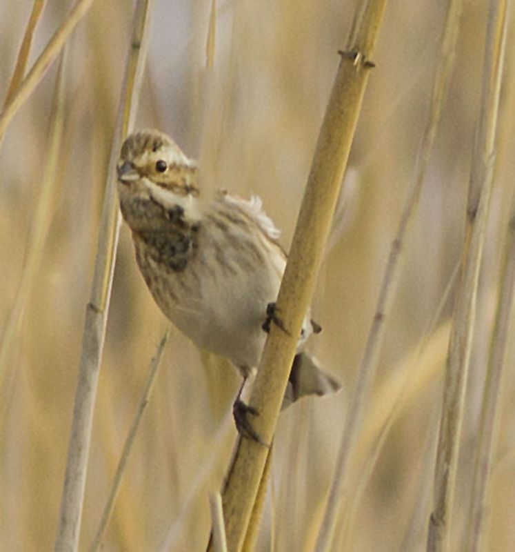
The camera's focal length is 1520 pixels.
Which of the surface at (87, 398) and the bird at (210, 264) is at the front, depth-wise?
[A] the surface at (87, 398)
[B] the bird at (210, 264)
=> [A]
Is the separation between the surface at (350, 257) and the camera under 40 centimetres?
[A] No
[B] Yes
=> [A]
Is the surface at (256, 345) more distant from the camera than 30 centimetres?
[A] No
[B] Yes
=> [B]
